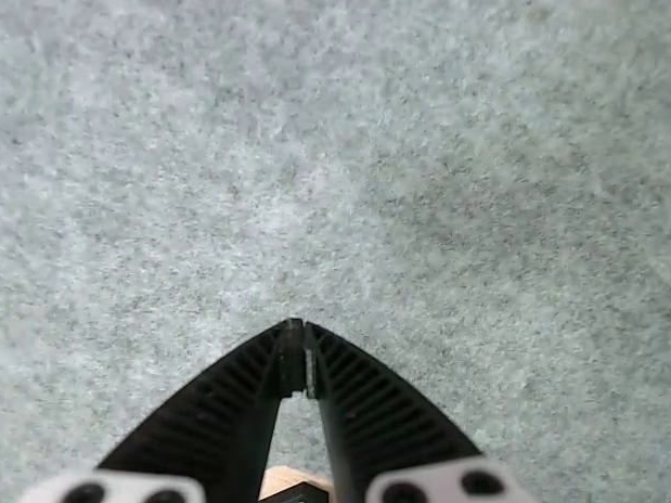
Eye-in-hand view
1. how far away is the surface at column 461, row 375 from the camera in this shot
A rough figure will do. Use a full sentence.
The z-distance from the camera to the surface at column 461, row 375 is 0.19 m.
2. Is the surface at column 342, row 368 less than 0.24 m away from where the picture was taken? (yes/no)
Yes.
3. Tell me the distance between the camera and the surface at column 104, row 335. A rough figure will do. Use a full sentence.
The surface at column 104, row 335 lies at roughly 0.18 m from the camera.
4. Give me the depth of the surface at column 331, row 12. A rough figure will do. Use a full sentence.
From the viewpoint of this photo, the surface at column 331, row 12 is 0.14 m away.
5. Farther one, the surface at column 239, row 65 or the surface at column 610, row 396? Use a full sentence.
Of the surface at column 239, row 65 and the surface at column 610, row 396, the more distant from the viewpoint is the surface at column 610, row 396.
